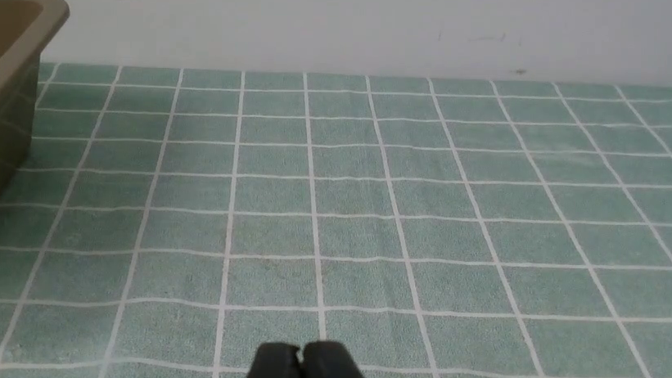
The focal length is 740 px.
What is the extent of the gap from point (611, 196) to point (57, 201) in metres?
0.326

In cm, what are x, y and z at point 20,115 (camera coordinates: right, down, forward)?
(-18.1, -4.2, 41.6)

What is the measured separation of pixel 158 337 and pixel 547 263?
0.206 meters

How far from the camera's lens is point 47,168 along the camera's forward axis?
447mm

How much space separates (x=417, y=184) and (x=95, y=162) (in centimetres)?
20.1

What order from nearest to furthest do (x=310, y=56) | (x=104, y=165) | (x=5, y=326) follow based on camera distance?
(x=5, y=326) < (x=104, y=165) < (x=310, y=56)

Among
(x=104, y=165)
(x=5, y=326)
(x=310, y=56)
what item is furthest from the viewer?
(x=310, y=56)

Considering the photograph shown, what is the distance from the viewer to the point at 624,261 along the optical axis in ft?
1.339

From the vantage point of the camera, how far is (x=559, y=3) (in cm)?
56.9

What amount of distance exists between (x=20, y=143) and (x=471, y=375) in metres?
0.291

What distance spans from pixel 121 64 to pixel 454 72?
262 millimetres

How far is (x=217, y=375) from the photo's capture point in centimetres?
32.0

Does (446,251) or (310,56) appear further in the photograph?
(310,56)

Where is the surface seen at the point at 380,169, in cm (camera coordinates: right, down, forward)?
(2.7, -1.2, 46.7)

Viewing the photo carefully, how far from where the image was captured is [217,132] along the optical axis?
49.6 cm

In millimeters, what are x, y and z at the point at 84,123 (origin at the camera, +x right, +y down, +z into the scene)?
(-171, -45, 497)

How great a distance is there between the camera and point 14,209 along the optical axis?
16.14 inches

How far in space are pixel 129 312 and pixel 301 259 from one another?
9.3 cm

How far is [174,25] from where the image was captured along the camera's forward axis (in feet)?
1.848

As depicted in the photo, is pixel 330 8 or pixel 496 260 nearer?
pixel 496 260

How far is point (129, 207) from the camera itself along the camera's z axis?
1.376 feet

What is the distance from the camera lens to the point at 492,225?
16.77 inches

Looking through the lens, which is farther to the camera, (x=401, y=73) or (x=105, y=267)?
(x=401, y=73)
